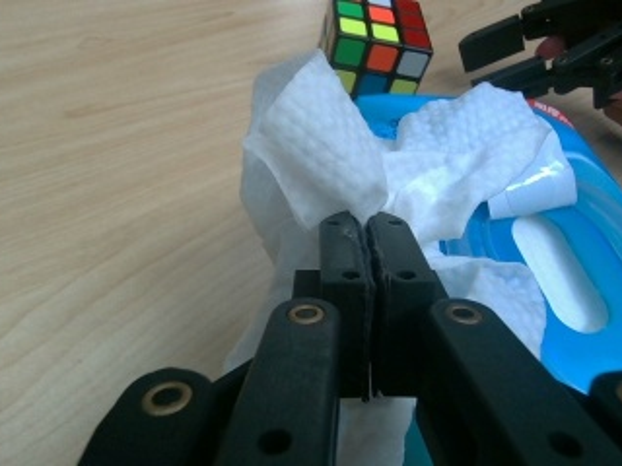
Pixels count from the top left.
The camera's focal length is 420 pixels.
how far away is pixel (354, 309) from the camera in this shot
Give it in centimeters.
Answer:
Approximately 7.8 centimeters.
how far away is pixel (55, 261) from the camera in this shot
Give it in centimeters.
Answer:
Approximately 18.0 centimeters.
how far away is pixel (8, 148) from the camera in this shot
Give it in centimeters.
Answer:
Approximately 20.8 centimeters.
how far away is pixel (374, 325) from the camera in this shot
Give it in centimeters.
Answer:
Approximately 8.3 centimeters.
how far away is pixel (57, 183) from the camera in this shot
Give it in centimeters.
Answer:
Approximately 20.1 centimeters.
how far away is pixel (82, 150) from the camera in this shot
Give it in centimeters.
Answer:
Approximately 21.5 centimeters.
